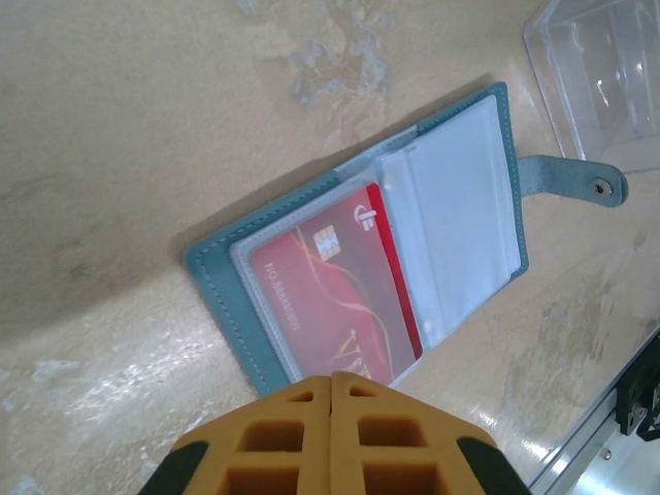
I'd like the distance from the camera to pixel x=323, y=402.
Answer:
3.0 inches
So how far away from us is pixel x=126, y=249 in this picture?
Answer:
4.4 inches
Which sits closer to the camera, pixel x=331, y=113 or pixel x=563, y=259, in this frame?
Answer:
pixel x=331, y=113
